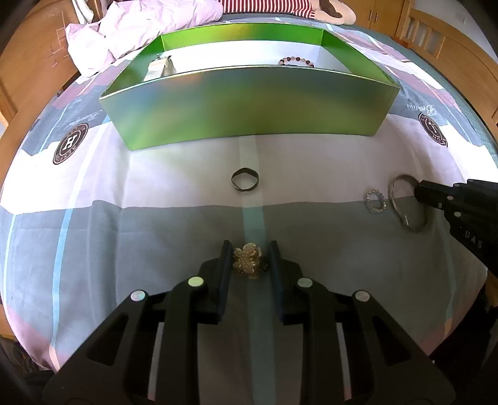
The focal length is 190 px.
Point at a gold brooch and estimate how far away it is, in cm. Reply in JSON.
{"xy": [247, 261], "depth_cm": 11.5}
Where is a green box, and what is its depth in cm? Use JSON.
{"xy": [249, 103], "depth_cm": 14.0}
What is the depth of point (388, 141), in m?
0.18
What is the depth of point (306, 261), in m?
0.12
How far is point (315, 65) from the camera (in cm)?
26.2
